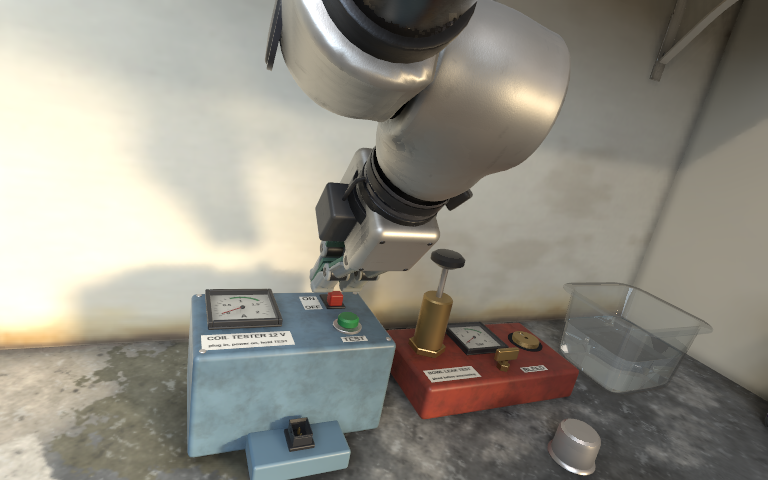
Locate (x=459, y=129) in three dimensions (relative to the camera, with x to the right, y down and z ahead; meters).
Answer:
(0.037, -0.055, 0.218)

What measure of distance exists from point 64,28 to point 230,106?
0.161 m

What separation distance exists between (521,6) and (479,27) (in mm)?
472

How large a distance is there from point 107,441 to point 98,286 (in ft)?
0.612

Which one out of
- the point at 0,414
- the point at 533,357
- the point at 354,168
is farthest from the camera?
the point at 533,357

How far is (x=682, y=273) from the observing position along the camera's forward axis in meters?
0.826

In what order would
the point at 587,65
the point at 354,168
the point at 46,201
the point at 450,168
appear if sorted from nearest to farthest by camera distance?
the point at 450,168 < the point at 354,168 < the point at 46,201 < the point at 587,65

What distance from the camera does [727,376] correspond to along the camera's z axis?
2.469 feet

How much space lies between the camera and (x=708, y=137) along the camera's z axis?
793 millimetres

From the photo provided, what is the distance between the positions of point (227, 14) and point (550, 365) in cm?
57.6

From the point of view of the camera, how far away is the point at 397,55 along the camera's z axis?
0.165 meters

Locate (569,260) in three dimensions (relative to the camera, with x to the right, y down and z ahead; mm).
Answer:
(342, 38, 811)

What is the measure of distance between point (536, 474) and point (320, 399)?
24.2 cm

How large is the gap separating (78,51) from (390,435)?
0.502 meters

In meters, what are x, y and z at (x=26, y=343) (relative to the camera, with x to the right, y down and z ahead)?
(-0.409, 0.118, 0.503)

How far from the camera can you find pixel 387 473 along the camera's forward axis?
427 millimetres

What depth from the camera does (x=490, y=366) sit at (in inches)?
22.00

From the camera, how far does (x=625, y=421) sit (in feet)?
1.898

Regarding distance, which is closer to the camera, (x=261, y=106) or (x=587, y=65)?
(x=261, y=106)

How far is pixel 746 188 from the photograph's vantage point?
29.03 inches

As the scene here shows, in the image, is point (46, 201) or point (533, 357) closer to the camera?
point (46, 201)

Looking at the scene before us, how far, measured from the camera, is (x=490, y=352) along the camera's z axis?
588 mm

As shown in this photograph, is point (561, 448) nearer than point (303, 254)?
Yes
